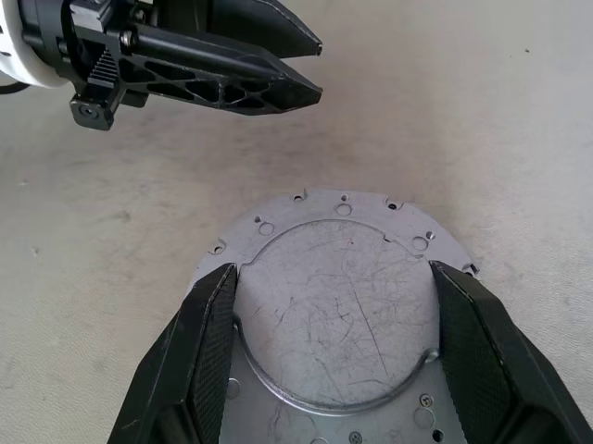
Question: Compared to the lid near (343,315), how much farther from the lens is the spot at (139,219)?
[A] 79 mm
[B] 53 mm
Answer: A

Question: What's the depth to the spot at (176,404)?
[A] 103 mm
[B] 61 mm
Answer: B

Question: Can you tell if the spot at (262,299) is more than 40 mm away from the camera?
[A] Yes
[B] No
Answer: A

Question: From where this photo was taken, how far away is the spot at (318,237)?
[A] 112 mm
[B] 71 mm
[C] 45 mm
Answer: A

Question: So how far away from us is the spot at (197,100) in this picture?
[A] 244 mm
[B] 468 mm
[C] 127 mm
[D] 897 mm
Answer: C

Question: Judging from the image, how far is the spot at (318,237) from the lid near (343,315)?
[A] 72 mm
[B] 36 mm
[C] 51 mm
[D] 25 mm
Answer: D

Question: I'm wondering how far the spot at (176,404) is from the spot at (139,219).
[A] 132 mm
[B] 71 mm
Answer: A

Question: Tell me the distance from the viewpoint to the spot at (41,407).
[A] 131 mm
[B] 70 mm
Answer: A

